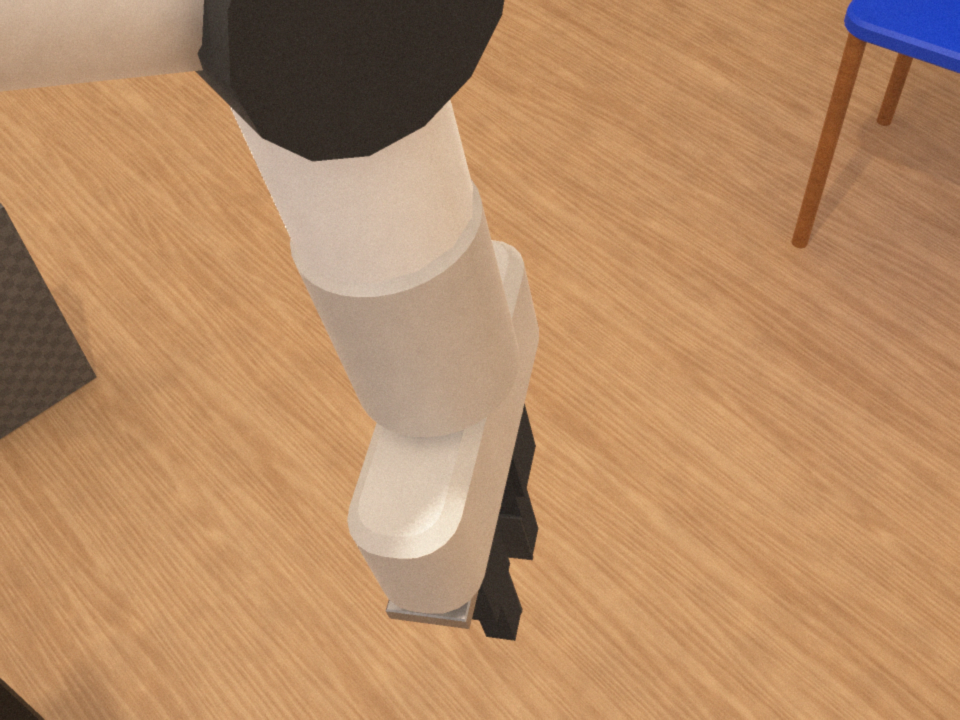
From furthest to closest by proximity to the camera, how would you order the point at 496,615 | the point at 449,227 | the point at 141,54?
1. the point at 496,615
2. the point at 449,227
3. the point at 141,54

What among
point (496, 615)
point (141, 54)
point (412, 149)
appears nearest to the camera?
point (141, 54)

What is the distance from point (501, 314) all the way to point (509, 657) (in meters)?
1.235

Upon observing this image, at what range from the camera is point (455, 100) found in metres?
2.138

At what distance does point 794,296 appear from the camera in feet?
5.883

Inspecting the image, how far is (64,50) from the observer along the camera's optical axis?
0.509 feet

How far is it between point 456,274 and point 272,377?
1.530m

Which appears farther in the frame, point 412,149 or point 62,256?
point 62,256

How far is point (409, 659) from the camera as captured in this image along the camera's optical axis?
1.435 meters

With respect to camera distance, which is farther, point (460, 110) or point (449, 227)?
point (460, 110)

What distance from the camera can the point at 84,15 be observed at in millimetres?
153

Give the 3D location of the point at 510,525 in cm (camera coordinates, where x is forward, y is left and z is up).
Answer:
(38.1, -1.1, -5.9)

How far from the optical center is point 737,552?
4.958ft

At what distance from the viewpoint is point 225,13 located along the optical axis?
0.525 feet

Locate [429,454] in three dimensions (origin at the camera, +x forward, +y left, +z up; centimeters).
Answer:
(27.9, 1.3, -2.5)

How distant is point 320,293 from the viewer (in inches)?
9.56

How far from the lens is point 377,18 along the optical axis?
0.585 ft

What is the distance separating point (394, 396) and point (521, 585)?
1267 millimetres

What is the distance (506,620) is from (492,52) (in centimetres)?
199.9

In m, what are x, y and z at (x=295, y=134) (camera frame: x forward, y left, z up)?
(0.183, 0.032, 0.039)

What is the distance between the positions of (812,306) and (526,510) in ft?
4.922

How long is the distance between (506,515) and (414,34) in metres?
0.223

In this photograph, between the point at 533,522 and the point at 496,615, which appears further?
the point at 533,522
